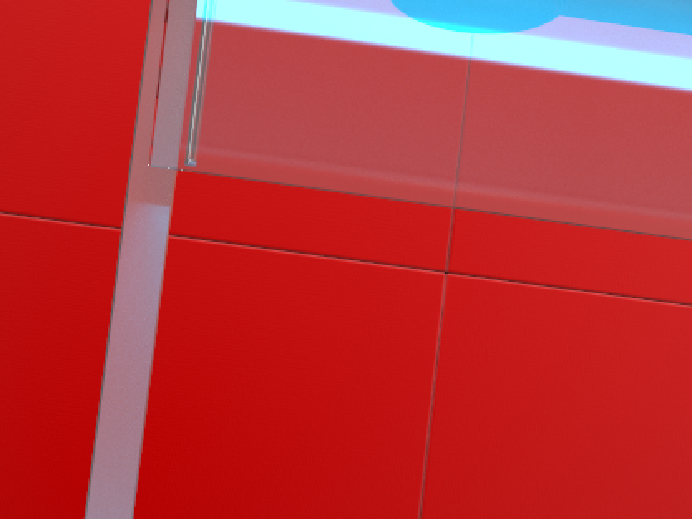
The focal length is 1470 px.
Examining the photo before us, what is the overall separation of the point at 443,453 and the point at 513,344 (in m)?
0.22

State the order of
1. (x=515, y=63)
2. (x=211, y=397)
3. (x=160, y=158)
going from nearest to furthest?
(x=515, y=63)
(x=160, y=158)
(x=211, y=397)

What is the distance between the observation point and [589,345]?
2.50 m

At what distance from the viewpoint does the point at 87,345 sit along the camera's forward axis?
2.36 metres

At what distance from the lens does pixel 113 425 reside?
757 millimetres

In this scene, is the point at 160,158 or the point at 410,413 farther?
the point at 410,413

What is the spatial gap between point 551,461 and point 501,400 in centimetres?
13

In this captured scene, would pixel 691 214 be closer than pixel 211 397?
Yes

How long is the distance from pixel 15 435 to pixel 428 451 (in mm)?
676

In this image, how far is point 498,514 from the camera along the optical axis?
243 cm

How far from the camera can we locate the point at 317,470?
239 cm

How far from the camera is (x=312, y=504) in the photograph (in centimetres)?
238

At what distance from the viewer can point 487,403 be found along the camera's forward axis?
2452mm

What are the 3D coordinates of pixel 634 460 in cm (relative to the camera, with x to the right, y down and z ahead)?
(48, 34, 248)

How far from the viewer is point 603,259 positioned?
99.3 inches

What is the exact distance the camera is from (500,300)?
248cm

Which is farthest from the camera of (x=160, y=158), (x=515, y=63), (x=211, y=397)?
(x=211, y=397)

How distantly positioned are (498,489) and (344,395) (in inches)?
11.8

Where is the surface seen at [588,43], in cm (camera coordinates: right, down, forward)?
(8, -7, 49)

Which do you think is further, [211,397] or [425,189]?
[211,397]

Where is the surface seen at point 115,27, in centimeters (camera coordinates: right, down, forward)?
(-38, -38, 246)

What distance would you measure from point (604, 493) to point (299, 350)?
561 millimetres

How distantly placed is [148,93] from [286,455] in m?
1.65
